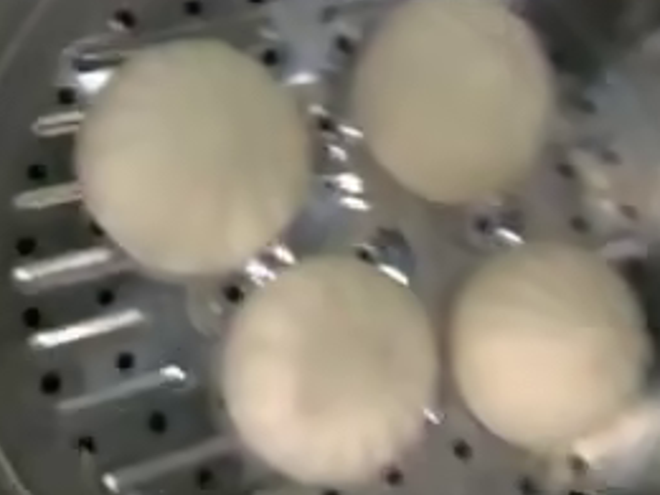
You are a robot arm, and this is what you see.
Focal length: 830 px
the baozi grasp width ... 0.070 meters
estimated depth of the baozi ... 0.261 meters
